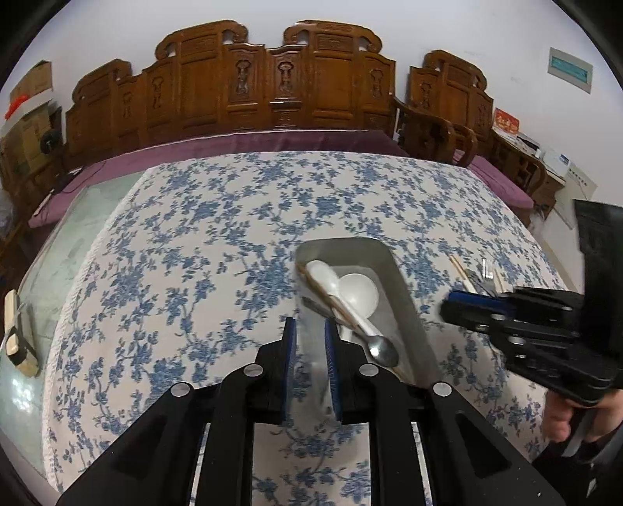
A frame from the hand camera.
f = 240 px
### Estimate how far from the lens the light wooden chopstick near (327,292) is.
Roughly 11.1 inches.

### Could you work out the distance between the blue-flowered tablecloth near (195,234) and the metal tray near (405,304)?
Roughly 13.3 inches.

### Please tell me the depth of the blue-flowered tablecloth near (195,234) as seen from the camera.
Roughly 14.5 inches.

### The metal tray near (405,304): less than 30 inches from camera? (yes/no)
Yes.

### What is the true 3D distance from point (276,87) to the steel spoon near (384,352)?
Roughly 49.4 inches.

